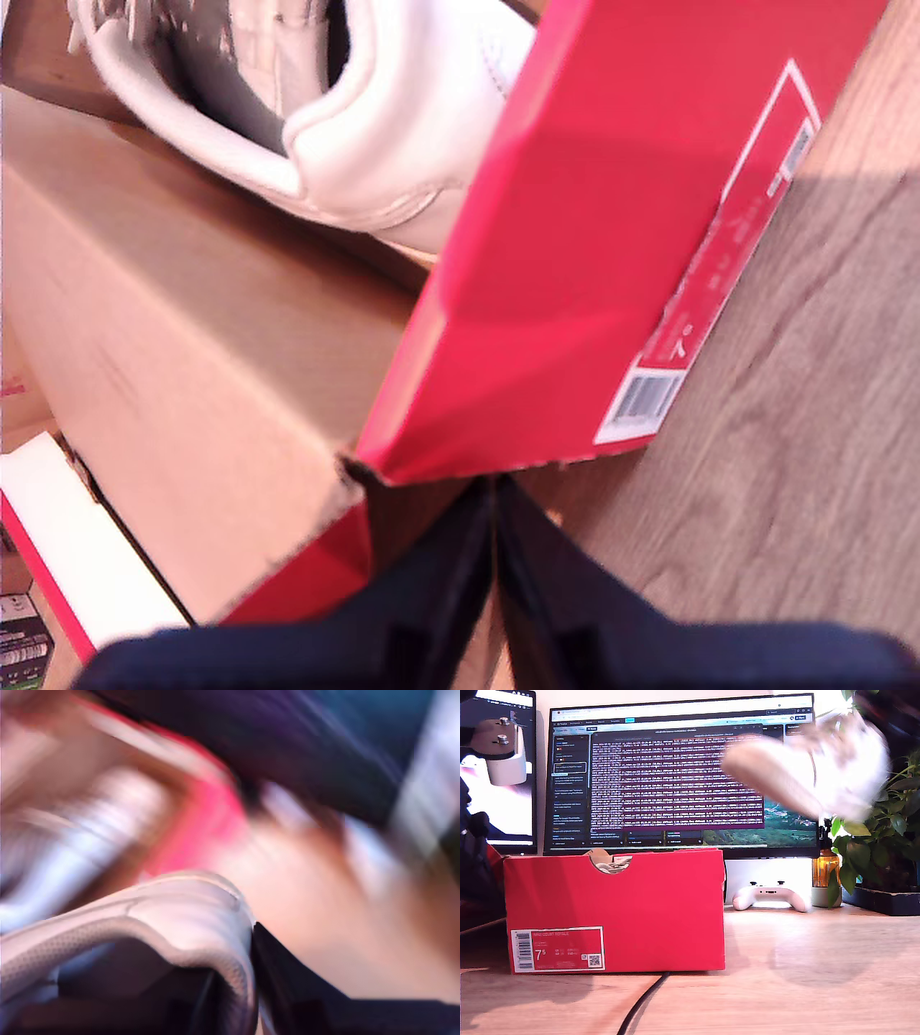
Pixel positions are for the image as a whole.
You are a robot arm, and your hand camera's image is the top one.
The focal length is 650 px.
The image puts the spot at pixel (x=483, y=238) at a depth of 80 mm.
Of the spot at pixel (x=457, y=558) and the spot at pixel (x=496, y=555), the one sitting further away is the spot at pixel (x=496, y=555).
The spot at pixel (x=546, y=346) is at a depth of 104 mm.
